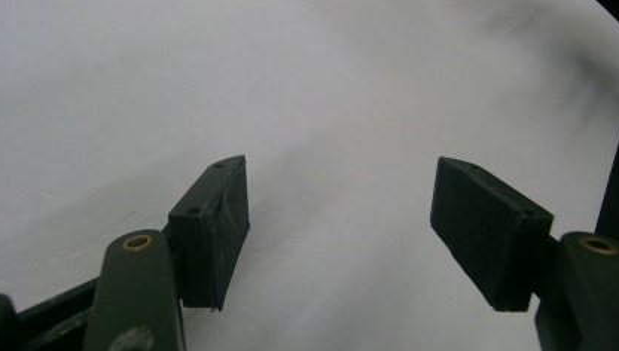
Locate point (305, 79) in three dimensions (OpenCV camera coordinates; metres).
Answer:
(-0.002, -0.053, 0.179)

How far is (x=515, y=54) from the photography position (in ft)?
0.946

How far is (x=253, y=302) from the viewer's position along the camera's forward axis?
12.3cm

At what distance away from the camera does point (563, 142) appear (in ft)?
0.855

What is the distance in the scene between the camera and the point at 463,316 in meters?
0.158

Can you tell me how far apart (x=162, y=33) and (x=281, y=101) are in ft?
0.215

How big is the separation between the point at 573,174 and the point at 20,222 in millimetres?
330

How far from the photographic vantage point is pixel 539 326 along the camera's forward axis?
2.70 inches

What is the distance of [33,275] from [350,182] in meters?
0.128

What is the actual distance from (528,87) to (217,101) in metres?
0.265

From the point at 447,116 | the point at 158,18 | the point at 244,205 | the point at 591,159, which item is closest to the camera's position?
the point at 244,205

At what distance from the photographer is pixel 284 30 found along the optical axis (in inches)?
7.41

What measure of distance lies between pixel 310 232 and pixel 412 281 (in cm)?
5.6

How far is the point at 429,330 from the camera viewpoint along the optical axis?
147 mm

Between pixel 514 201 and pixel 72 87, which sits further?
pixel 72 87

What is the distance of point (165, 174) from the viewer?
12.9 cm

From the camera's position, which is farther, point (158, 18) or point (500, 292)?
point (158, 18)

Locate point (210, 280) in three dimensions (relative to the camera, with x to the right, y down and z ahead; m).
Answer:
(-0.021, 0.023, 0.069)

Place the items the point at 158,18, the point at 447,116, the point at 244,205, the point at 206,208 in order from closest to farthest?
1. the point at 206,208
2. the point at 244,205
3. the point at 158,18
4. the point at 447,116

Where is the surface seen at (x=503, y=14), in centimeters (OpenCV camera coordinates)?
(18.8, -15.6, 31.1)

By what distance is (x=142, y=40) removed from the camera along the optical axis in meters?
0.149

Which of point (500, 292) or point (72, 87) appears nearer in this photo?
point (500, 292)

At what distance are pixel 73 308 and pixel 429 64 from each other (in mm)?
240
